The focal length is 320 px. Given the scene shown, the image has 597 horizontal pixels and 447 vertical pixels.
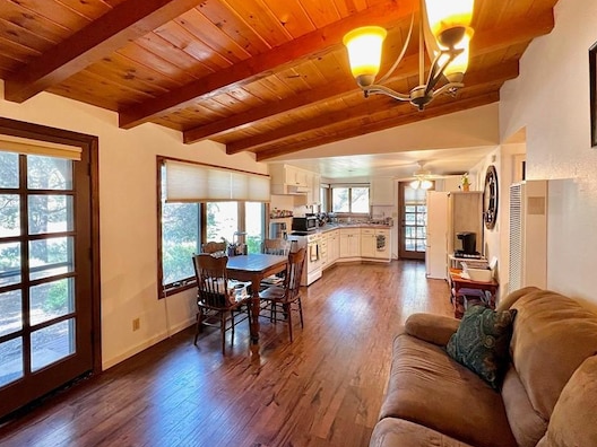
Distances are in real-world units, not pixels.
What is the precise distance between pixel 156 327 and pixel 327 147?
124 inches

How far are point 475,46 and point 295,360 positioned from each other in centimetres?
293

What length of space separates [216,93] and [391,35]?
52.3 inches

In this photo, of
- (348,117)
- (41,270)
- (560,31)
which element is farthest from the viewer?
(348,117)

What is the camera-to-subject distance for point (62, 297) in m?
2.48

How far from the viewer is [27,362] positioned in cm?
227

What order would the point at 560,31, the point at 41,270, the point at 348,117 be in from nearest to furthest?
1. the point at 560,31
2. the point at 41,270
3. the point at 348,117

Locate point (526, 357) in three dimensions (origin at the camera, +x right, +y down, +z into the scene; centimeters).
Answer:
(106, 62, 151)

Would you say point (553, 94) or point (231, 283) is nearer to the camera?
point (553, 94)

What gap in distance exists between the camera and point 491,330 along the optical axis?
1844 millimetres

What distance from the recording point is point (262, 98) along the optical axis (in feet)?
9.73

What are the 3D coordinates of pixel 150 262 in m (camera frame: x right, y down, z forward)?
(-1.48, 0.38, 3.20)

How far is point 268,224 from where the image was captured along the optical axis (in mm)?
5328

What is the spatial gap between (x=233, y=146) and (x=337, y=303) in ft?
8.69

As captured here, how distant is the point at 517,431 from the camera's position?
54.5 inches

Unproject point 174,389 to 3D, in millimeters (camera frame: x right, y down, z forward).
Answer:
(-943, 1262, 2474)

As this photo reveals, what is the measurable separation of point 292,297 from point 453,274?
204 cm

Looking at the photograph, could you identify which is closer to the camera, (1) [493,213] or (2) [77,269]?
(2) [77,269]

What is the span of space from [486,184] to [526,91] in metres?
1.92

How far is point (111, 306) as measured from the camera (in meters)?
2.82

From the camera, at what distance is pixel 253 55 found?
6.86ft

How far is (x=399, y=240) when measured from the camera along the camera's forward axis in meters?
8.01
